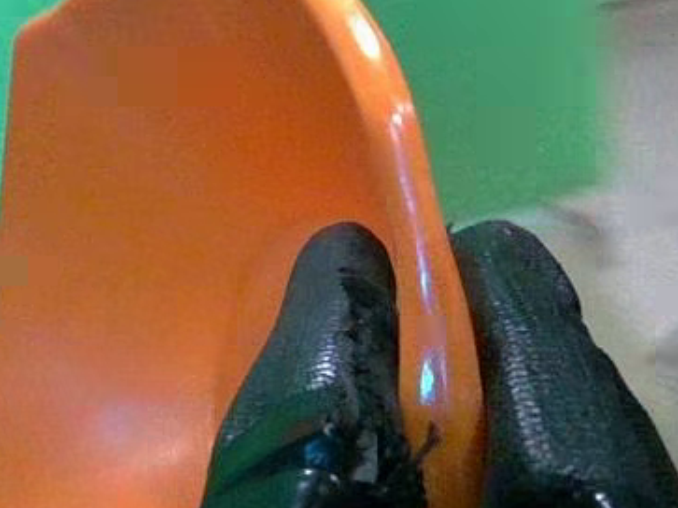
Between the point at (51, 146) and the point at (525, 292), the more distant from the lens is the point at (51, 146).
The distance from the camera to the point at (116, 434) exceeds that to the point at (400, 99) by 122 mm.
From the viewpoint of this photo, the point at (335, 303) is 76 mm away.
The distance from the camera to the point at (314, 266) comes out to 82 mm.
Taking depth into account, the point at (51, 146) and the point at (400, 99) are 130 mm apart.
